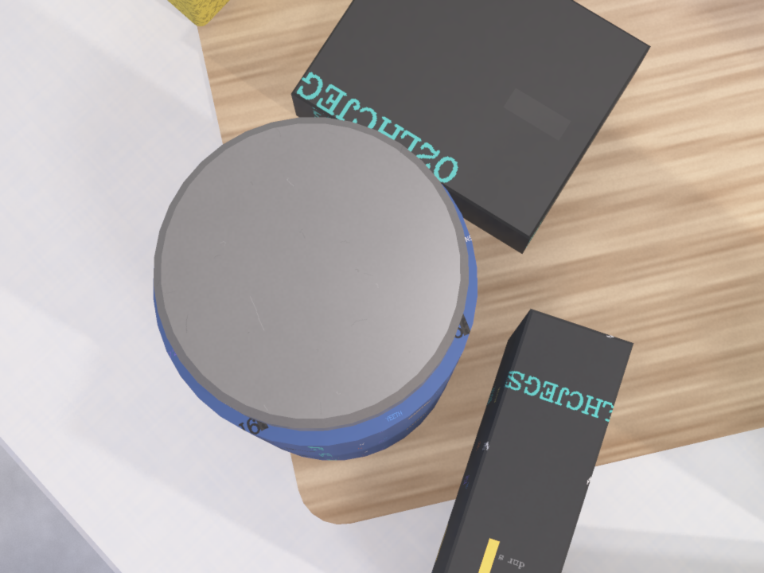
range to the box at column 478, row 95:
439 millimetres
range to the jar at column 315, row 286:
315 millimetres
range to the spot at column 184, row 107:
468 millimetres
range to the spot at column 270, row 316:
314 millimetres
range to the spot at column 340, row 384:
312 millimetres
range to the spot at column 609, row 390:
376 millimetres
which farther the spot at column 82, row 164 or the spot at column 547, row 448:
The spot at column 82, row 164
